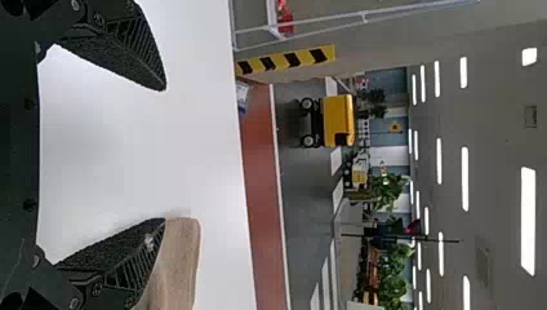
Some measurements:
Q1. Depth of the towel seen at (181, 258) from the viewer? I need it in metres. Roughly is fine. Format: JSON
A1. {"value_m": 0.35}

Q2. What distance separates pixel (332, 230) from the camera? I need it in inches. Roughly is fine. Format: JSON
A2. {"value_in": 255}

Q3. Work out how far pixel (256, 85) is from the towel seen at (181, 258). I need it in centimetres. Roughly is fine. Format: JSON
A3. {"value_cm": 250}

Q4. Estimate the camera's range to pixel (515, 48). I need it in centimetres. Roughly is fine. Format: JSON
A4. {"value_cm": 209}

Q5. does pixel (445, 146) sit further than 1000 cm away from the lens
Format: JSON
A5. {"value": false}

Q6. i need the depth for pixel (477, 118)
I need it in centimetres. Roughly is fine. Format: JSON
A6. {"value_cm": 479}

